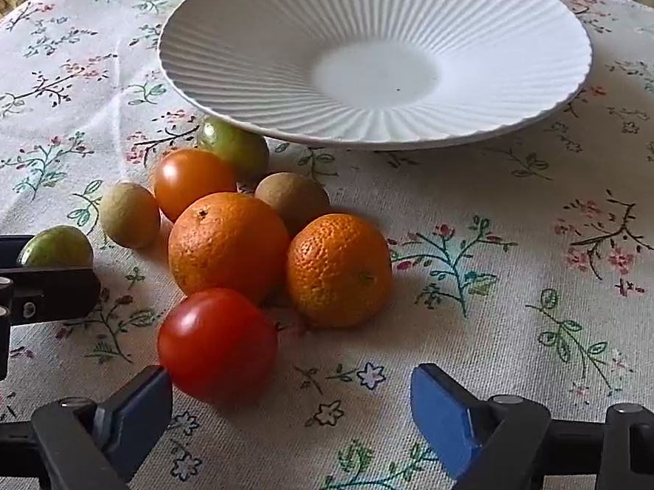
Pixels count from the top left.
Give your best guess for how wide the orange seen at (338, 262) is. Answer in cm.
3.3 centimeters

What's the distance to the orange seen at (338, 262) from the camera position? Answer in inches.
6.5 inches

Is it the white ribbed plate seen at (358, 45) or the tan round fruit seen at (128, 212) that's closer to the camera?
the tan round fruit

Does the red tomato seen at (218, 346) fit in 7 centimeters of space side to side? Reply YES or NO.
YES

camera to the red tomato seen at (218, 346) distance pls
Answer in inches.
5.8 inches

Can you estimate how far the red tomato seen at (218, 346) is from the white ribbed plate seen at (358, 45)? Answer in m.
0.205 meters

